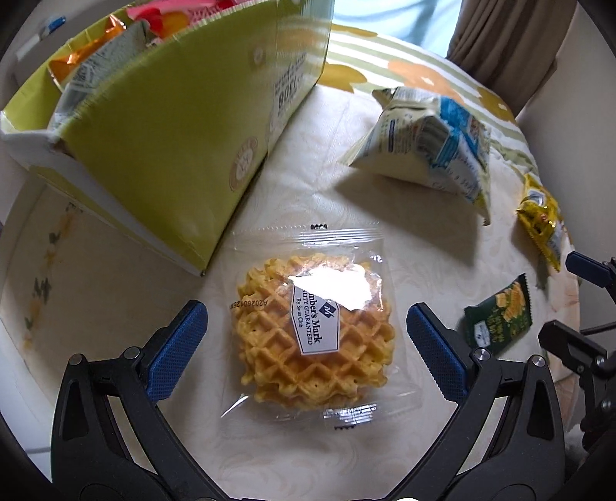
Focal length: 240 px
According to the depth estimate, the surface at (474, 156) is fifteen centimetres from the camera.
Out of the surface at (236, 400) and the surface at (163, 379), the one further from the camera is the surface at (236, 400).
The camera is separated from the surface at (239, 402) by eleven centimetres.
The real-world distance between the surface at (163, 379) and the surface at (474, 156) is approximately twenty-three centimetres.
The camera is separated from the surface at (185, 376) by eleven centimetres.
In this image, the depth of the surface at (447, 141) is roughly fourteen centimetres.
